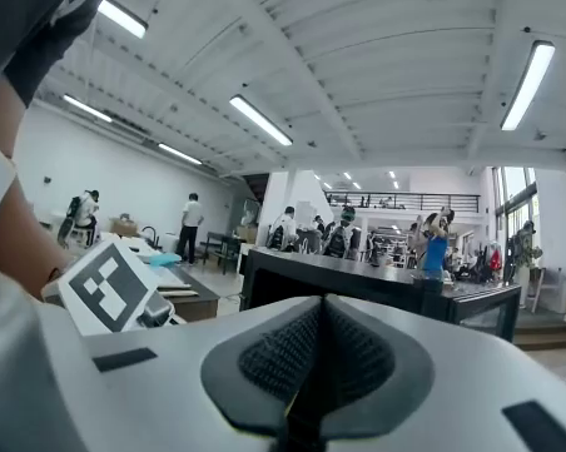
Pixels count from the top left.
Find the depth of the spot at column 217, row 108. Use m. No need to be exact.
approx. 3.05 metres
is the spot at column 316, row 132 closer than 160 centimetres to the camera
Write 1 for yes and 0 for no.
0
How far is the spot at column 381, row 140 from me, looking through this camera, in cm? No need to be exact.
approx. 291 centimetres
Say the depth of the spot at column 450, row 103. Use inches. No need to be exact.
approx. 61 inches
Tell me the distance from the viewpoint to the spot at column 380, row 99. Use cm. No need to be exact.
approx. 198 centimetres
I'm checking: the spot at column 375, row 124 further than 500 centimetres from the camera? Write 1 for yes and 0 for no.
0
